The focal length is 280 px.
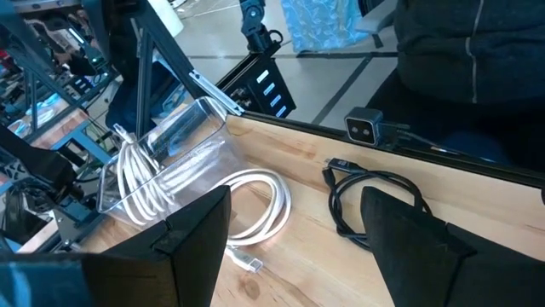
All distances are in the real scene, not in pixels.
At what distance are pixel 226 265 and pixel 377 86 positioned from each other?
1.849 metres

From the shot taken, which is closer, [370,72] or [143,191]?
[143,191]

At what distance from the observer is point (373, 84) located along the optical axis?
6.427 feet

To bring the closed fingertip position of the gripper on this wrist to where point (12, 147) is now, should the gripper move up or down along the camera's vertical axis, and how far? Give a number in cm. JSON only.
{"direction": "up", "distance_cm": 3.4}

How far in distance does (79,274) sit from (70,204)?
649 millimetres

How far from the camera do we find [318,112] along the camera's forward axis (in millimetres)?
2016

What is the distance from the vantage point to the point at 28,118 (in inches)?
66.80

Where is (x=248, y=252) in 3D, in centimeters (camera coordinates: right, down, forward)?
(-3.6, 13.1, 37.3)

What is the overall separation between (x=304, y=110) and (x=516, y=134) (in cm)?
160.3

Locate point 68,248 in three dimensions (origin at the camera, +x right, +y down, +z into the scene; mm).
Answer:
(-414, 186, 548)

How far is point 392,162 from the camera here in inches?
14.66

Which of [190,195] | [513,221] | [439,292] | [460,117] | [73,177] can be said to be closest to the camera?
[439,292]

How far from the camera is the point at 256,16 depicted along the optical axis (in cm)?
71.7

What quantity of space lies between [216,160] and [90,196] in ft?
1.038

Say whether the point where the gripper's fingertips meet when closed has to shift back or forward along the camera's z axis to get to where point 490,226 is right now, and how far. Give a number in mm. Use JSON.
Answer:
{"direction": "forward", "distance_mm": 162}

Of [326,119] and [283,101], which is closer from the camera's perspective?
[283,101]

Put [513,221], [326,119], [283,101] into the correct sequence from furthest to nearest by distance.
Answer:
1. [326,119]
2. [283,101]
3. [513,221]

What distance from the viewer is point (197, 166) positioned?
0.470m

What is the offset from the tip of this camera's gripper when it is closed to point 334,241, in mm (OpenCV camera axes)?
(62, 84, 222)

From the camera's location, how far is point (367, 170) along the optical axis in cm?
36.4

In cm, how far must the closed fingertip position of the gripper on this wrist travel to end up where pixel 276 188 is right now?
31.5

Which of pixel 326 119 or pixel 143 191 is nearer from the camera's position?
pixel 143 191

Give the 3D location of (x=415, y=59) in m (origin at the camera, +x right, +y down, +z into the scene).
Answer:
(0.328, -0.224, 0.635)

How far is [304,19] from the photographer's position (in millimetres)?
2664

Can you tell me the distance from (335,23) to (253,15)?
2.088m

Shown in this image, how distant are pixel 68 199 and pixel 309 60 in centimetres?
246.6

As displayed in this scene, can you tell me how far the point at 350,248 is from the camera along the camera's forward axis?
317 millimetres
